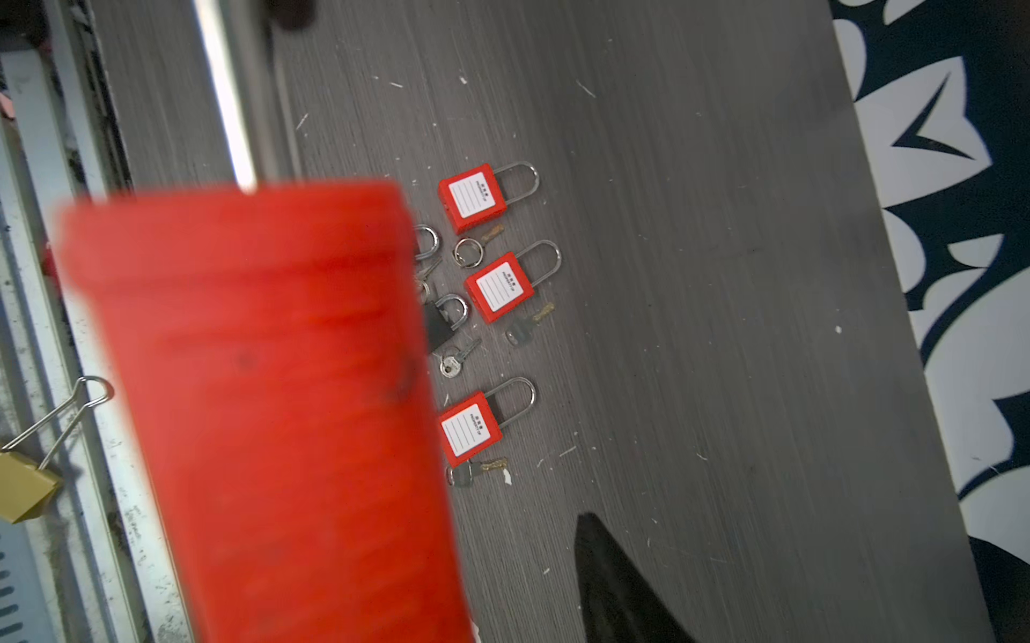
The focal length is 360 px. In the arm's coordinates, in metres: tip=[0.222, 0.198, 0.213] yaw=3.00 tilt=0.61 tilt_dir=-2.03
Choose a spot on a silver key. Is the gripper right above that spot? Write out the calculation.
Silver key: pixel (459, 476)
Going straight down, the gripper lands at: (437, 423)
Error right in the picture ~ 0.019 m
Error up in the picture ~ -0.044 m
Picture right, in the arm's axes = (cos(yaw), sin(yaw)) = (cos(3.00), sin(3.00)) = (-0.990, 0.141)
Picture up, in the arm's axes = (-sin(yaw), cos(yaw)) = (-0.141, -0.990)
Move = error right * picture right + error up * picture up = 0.019 * (-0.990, 0.141) + (-0.044) * (-0.141, -0.990) = (-0.013, 0.046) m
Goal = tip + move = (0.222, 0.198) + (-0.013, 0.046) = (0.209, 0.244) m
Distance to move = sqrt((-0.013)**2 + 0.046**2) = 0.048 m
Lined up (within 0.02 m)? 0.048 >= 0.02, so no
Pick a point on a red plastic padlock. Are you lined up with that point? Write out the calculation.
Red plastic padlock: pixel (470, 430)
Going straight down, the gripper lands at: (437, 423)
Error right in the picture ~ 0.025 m
Error up in the picture ~ -0.006 m
Picture right, in the arm's axes = (cos(yaw), sin(yaw)) = (cos(3.00), sin(3.00)) = (-0.990, 0.141)
Picture up, in the arm's axes = (-sin(yaw), cos(yaw)) = (-0.141, -0.990)
Move = error right * picture right + error up * picture up = 0.025 * (-0.990, 0.141) + (-0.006) * (-0.141, -0.990) = (-0.024, 0.009) m
Goal = tip + move = (0.222, 0.198) + (-0.024, 0.009) = (0.198, 0.207) m
Distance to move = sqrt((-0.024)**2 + 0.009**2) = 0.026 m
Lined up (within 0.02 m)? 0.026 >= 0.02, so no
